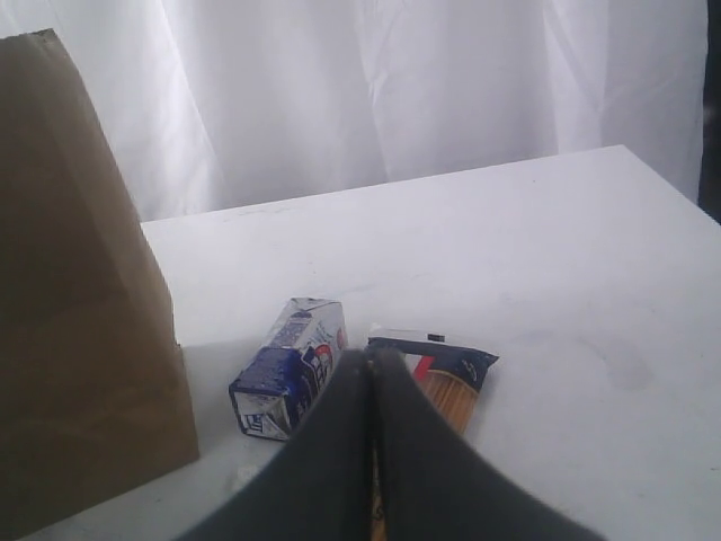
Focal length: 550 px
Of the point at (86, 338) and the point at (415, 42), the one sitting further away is the point at (415, 42).
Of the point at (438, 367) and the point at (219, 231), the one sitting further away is the point at (219, 231).
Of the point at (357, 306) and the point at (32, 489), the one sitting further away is the point at (357, 306).
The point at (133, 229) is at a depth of 12 inches.
